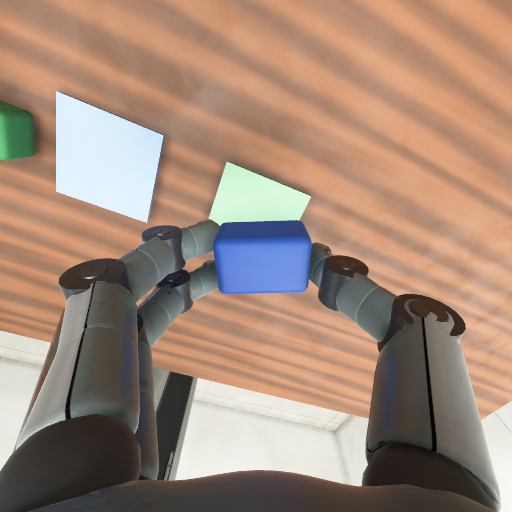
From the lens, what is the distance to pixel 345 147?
169mm

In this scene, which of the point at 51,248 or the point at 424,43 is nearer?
the point at 424,43

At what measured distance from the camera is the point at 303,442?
5.833 ft

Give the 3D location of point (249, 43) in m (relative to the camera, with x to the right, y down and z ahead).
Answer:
(-0.004, -0.124, 0.142)

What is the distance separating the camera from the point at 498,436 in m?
1.026

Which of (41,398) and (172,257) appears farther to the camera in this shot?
(172,257)

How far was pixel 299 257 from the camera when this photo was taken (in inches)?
4.18

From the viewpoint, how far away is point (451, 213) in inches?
7.55

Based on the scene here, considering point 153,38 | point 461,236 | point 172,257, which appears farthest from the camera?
point 461,236

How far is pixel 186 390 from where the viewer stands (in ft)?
2.447

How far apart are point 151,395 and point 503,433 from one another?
1.586m

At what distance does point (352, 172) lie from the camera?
0.177 m

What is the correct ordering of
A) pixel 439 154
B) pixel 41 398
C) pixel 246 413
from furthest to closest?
1. pixel 246 413
2. pixel 439 154
3. pixel 41 398

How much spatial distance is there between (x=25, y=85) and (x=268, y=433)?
6.937 feet

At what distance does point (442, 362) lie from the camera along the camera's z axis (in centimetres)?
6.0

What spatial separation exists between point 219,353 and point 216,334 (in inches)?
1.16

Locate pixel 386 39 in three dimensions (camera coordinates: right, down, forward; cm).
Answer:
(7.6, -12.6, 14.1)

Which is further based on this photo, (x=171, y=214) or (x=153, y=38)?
(x=171, y=214)

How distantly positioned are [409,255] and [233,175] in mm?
164

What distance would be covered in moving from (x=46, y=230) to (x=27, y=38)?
4.98 inches

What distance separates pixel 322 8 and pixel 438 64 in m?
0.077

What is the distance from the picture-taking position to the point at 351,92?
15.3cm

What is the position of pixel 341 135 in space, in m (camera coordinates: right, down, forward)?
(0.058, -0.082, 0.165)
